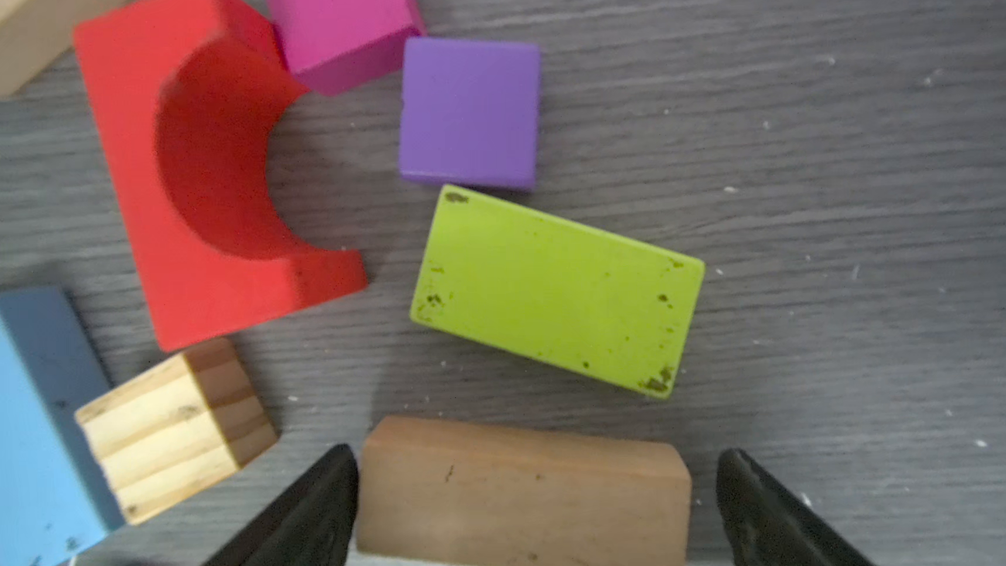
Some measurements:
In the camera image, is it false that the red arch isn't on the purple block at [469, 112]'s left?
yes

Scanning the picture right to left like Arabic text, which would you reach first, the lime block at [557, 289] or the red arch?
the lime block

